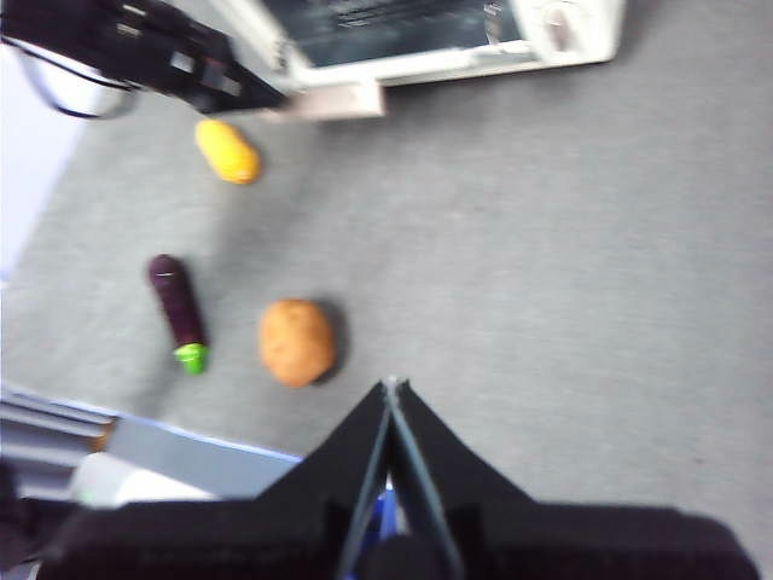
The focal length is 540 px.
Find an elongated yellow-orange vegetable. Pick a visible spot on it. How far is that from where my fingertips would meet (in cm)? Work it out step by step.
Where the fingertips would meet: at (396, 393), depth ≈ 13.4 cm
Elongated yellow-orange vegetable: at (230, 154), depth ≈ 66.4 cm
Forward = object depth - fingertip depth = 66.4 - 13.4 = 53.0 cm
Right of the fingertips ≈ -20.2 cm
Down from the fingertips ≈ -18.9 cm
Distance = sqrt(forward^2 + right^2 + down^2) = sqrt(53.0^2 + (-20.2)^2 + (-18.9)^2) = 59.8 cm
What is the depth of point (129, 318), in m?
0.686
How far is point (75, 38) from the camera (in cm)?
37.7
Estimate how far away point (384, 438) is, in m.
0.109
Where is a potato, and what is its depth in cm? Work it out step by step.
Location: (296, 344)
Edge pixels: (297, 300), (297, 387)
Span in the image = 387 - 300 = 87 px
True span ≈ 8.1 cm
Depth = focal length * true span / span in the image = 540 * 8.1 / 87 = 50.3 cm
